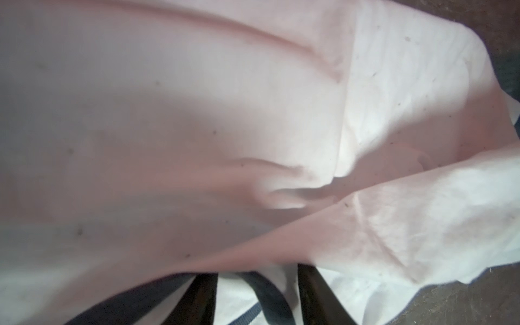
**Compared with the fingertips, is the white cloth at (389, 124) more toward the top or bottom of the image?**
Top.

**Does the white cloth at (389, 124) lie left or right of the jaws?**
Right.

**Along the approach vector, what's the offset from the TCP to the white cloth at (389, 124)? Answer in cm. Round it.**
6 cm.

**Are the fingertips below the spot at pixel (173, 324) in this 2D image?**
No.

